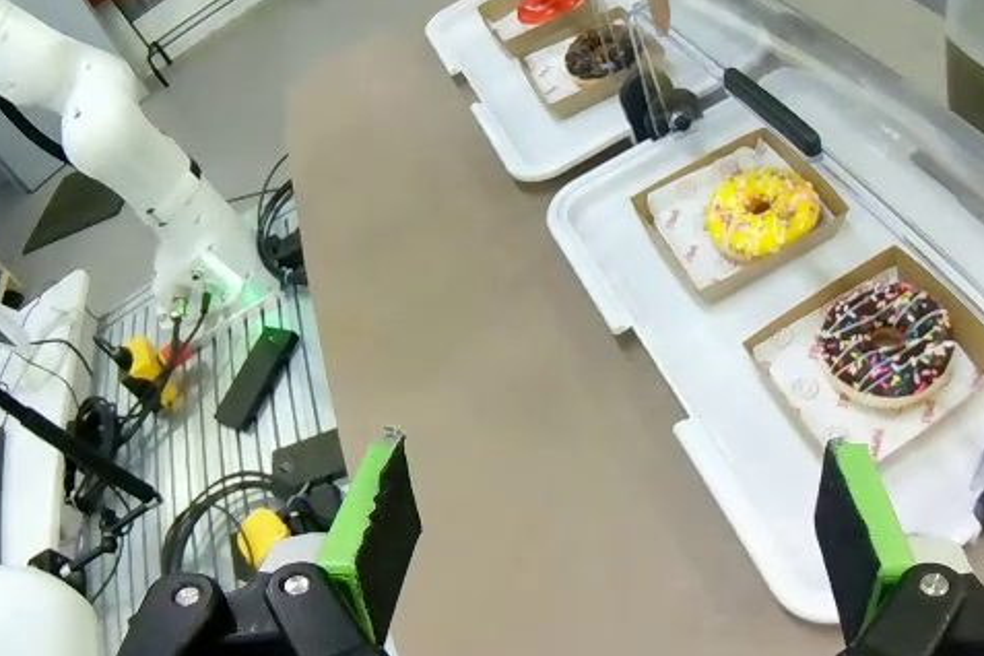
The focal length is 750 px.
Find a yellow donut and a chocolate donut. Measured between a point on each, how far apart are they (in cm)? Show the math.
Yellow donut: at (766, 207), depth ≈ 60.5 cm
Chocolate donut: at (886, 335), depth ≈ 47.9 cm
Gap across the image ≈ 10.8 cm
Depth gap = 60.5 − 47.9 = 12.6 cm
Total distance = √(gap across the image² + depth gap²) = √(10.8² + 12.6²) = 16.6 cm
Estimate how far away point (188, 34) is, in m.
4.025
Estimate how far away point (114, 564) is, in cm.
77.4
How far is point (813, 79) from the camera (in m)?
0.465
